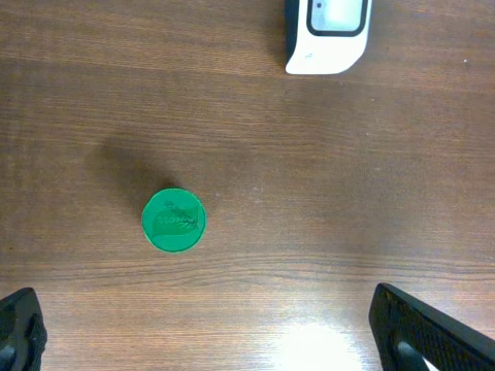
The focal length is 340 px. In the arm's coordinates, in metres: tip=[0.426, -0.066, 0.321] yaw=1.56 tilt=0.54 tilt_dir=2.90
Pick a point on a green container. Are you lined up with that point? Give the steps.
Green container: at (173, 220)
Going straight down, the gripper lands at: (173, 235)
Gap right in the picture: about 0.000 m
Gap up in the picture: about 0.015 m
Picture right, in the arm's axes = (cos(yaw), sin(yaw)) = (cos(1.56), sin(1.56)) = (0.011, 1.000)
Picture up, in the arm's axes = (-sin(yaw), cos(yaw)) = (-1.000, 0.011)
Move = gap right * picture right + gap up * picture up = 0.000 * (0.011, 1.000) + 0.015 * (-1.000, 0.011) = (-0.015, 0.000) m
Target = tip + move = (0.426, -0.066) + (-0.015, 0.000) = (0.411, -0.066) m
Distance to move = sqrt((-0.015)^2 + 0.000^2) = 0.015 m
Lined up (within 0.02 m)? 0.015 < 0.02, so yes
